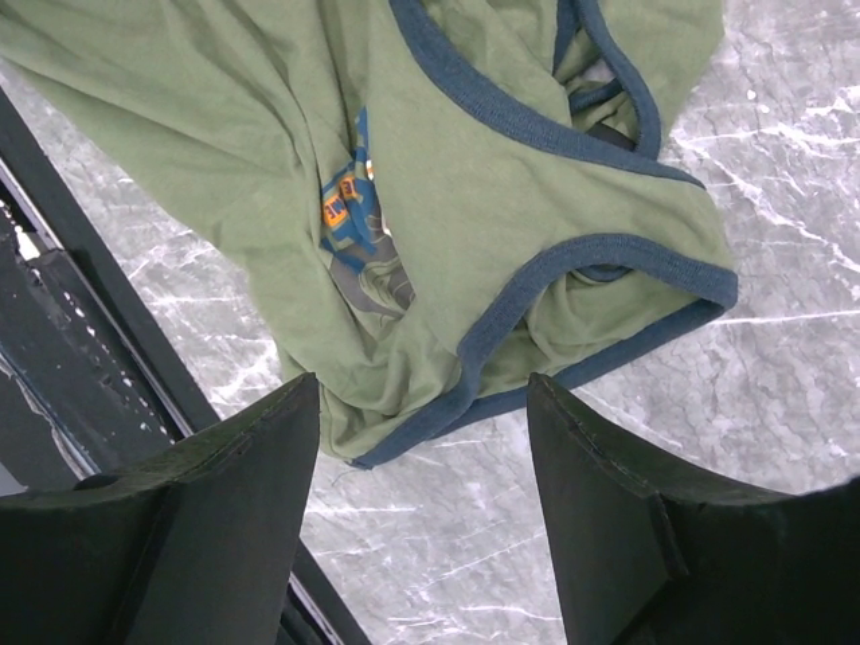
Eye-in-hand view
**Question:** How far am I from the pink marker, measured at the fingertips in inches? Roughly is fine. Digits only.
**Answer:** Not in view

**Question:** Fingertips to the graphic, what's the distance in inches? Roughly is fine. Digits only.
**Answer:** 6

